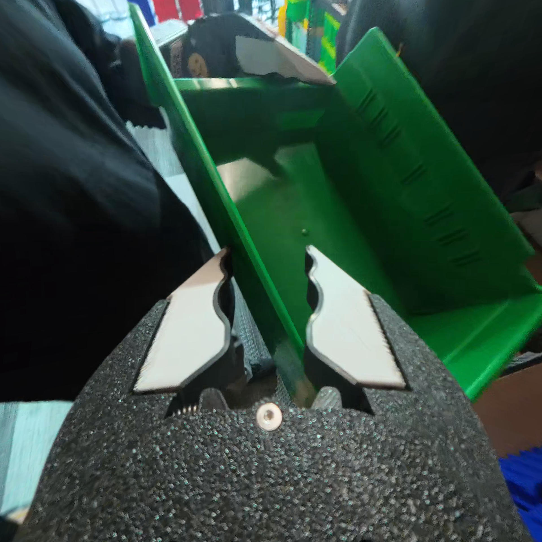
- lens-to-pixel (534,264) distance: 135.6 cm.
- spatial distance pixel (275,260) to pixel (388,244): 13.6 cm.
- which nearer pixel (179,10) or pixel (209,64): Pixel (209,64).
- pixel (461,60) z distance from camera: 34.8 cm.
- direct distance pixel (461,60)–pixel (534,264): 165.5 cm.
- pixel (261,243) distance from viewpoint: 22.2 cm.
